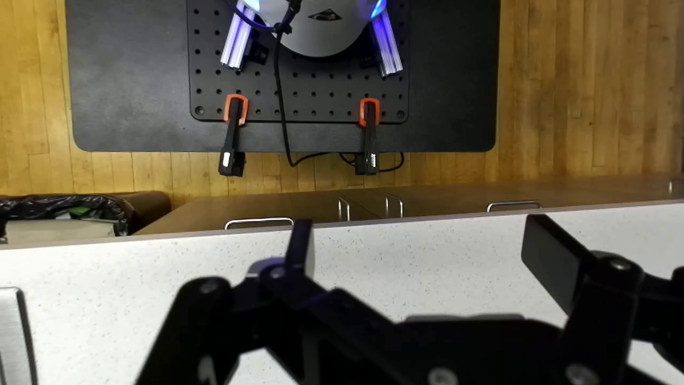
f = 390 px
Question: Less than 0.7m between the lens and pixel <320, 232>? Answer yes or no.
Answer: yes

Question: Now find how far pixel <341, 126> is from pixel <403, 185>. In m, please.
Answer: Around 0.874m, point to point.

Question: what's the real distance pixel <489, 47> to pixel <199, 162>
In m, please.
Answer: 1.000m

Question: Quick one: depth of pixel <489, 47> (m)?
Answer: About 0.594m.

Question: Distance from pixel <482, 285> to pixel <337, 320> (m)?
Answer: About 0.511m, straight-line.

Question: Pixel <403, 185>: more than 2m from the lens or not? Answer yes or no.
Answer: no

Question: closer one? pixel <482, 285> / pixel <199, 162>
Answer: The closer one is pixel <482, 285>.

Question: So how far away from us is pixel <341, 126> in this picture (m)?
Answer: It's about 0.566m away.

